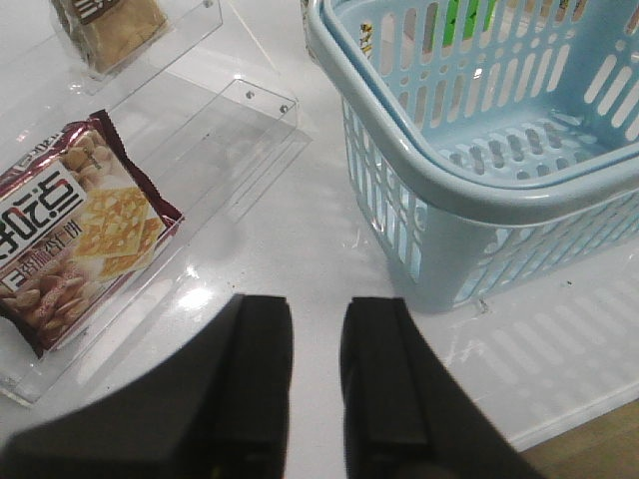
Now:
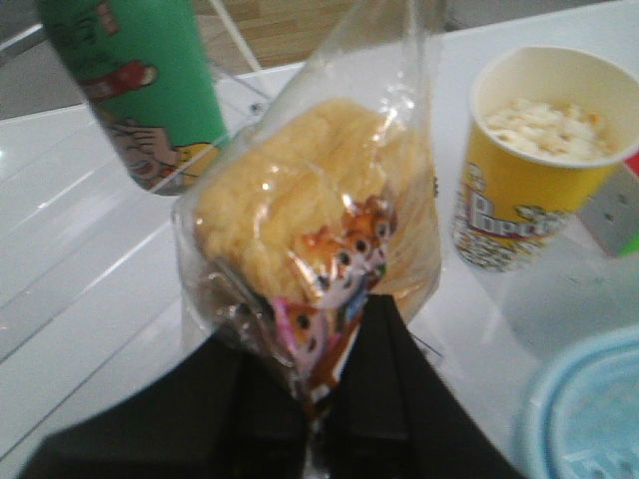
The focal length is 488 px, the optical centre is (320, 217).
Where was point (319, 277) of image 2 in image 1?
out of view
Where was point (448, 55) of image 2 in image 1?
out of view
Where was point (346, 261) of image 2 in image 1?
out of view
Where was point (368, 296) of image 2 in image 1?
out of view
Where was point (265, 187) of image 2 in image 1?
out of view
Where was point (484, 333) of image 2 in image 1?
[331, 102]
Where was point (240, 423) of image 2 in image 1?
on the gripper
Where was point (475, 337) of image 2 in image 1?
[324, 105]
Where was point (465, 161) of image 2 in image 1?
out of view
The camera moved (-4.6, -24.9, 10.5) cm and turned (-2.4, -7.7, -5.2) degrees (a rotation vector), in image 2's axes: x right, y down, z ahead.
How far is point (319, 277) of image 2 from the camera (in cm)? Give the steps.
In image 1: out of view, so can't triangulate
Depth ≈ 9.6 cm
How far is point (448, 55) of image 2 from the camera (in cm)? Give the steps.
In image 1: out of view, so can't triangulate
Depth ≈ 63.4 cm
